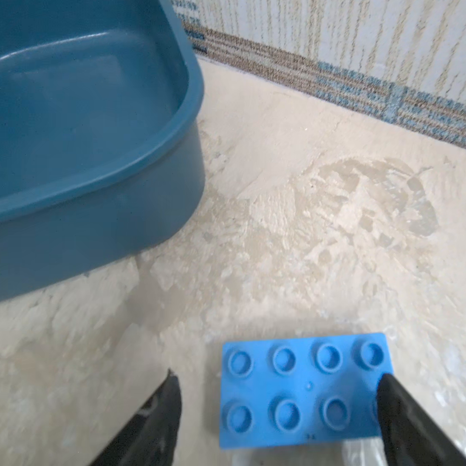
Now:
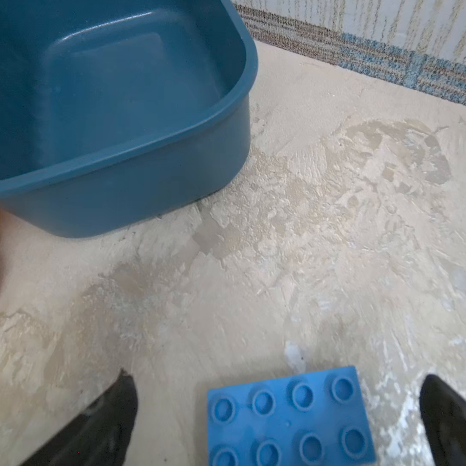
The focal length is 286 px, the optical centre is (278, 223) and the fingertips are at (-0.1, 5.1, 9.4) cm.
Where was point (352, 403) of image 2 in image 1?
out of view
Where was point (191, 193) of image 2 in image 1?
[131, 244]
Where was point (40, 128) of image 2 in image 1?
out of view
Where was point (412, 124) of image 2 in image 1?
[393, 163]
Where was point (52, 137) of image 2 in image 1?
out of view
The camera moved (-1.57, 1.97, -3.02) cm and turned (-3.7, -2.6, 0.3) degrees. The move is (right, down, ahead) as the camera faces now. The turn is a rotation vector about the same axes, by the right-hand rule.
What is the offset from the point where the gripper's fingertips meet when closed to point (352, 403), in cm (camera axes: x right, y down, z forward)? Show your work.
Same point in image 1: out of view, so can't triangulate
Depth by eye ≈ 10.7 cm
Right of the camera ≈ 2.8 cm
Down from the camera ≈ 6.3 cm
From the fingertips = (right, down, depth) - fingertips = (2.8, 6.3, 10.7) - (-0.1, 5.1, 9.4) = (2.9, 1.2, 1.3) cm
Would closing now pinch that exact spot? maybe
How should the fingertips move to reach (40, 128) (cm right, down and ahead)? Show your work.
Same point in image 1: out of view, so can't triangulate
Depth by eye ≈ 20.9 cm
Right of the camera ≈ -17.3 cm
Down from the camera ≈ -6.5 cm
From the fingertips = (right, down, depth) - fingertips = (-17.3, -6.5, 20.9) - (-0.1, 5.1, 9.4) = (-17.2, -11.6, 11.5) cm
Would closing now pinch that exact spot? no
